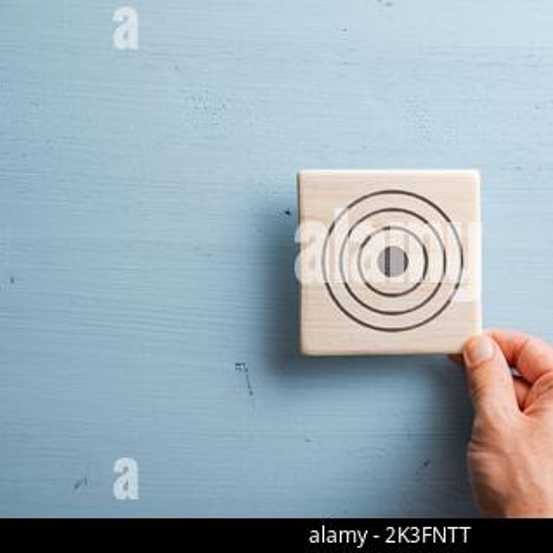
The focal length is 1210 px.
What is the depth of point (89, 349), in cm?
82.4
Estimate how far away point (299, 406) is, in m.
0.832
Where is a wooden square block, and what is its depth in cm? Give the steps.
Pixel: (389, 260)
Edges: (342, 354), (432, 170)
Size in the image = √((432 − 342)² + (354 − 170)²) = 205 px
Real size ≈ 13.4 cm
Distance = focal length × real size ÷ size in the image = 1210 × 13.4 ÷ 205 = 79.1 cm
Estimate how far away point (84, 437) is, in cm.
82.9
